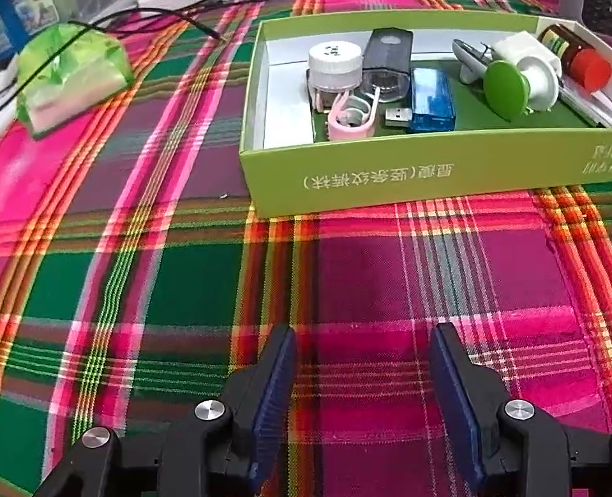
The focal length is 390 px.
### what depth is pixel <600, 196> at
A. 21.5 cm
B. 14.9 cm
B

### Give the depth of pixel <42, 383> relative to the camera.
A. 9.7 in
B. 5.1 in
B

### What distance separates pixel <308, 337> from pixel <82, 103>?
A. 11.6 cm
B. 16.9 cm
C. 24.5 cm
C

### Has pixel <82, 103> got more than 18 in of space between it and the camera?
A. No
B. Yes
A

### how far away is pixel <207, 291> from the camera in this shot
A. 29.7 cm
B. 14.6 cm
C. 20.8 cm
B

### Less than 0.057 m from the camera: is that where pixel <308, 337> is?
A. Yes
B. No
B

